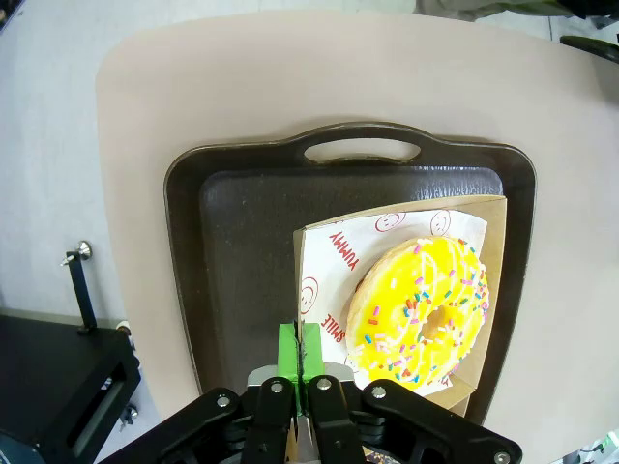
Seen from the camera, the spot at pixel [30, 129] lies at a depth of 40.0 inches.
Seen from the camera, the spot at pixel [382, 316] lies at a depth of 6.1 inches.
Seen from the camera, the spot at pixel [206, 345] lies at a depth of 11.3 inches.
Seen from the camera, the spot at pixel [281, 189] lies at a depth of 10.3 inches.
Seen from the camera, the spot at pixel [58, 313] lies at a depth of 48.2 inches.
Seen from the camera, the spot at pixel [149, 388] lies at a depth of 12.6 inches.
